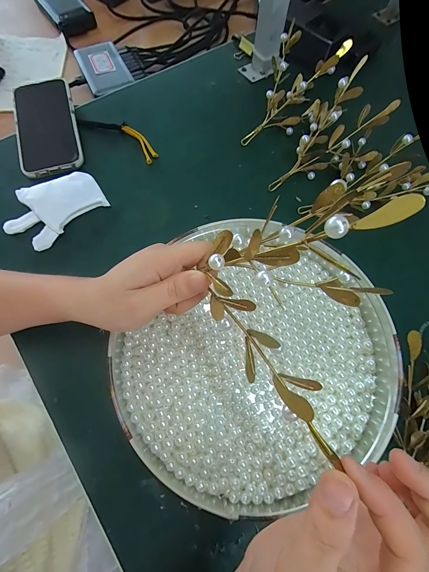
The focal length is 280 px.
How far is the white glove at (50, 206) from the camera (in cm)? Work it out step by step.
Endpoints: (6, 233), (91, 175)
Actual span: about 13.3 cm
Span in the image = sqrt((91 - 6)^2 + (233 - 175)^2) = 103 px
Depth = focal length * actual span / span in the image = 280 * 13.3 / 103 = 36.2 cm
